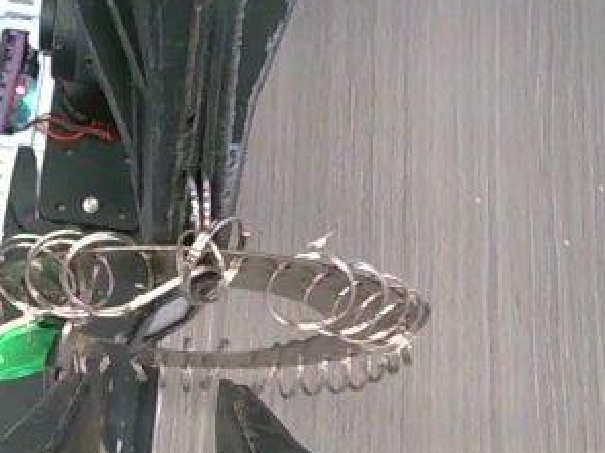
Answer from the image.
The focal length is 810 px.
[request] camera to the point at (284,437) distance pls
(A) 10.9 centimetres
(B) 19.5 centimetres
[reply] A
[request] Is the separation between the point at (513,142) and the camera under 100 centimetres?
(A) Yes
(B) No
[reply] A
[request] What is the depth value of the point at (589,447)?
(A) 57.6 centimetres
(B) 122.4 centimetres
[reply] A
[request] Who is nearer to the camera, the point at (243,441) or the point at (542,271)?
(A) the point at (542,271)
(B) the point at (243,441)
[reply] B
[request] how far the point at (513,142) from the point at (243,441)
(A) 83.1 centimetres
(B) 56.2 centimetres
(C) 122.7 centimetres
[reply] B
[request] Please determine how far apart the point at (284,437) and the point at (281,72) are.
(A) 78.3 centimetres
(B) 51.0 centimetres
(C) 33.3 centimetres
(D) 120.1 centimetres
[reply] B
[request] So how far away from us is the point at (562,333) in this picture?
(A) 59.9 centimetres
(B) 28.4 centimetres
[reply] A
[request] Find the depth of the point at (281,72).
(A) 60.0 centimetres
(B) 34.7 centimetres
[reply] A
